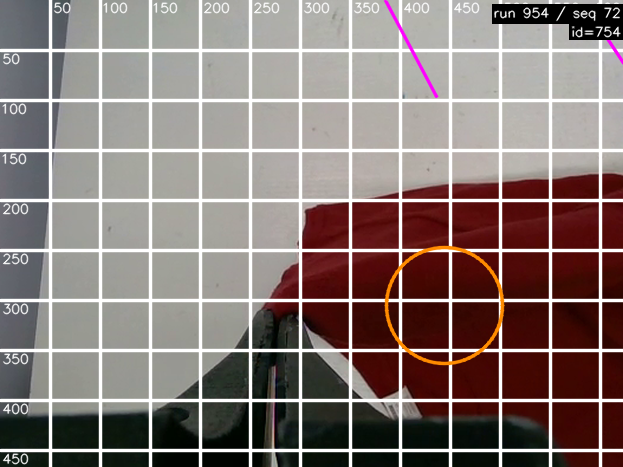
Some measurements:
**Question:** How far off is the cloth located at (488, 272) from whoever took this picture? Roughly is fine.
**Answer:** 25 cm

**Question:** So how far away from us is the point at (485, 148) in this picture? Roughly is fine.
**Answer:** 35 cm

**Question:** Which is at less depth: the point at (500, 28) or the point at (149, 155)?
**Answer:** the point at (500, 28)

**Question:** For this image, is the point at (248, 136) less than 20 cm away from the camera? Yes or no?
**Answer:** no

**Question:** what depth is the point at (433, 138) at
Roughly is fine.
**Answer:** 36 cm

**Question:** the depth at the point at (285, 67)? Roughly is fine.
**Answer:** 41 cm

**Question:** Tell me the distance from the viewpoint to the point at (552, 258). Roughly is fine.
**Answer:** 26 cm

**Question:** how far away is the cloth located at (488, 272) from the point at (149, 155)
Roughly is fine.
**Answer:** 33 cm

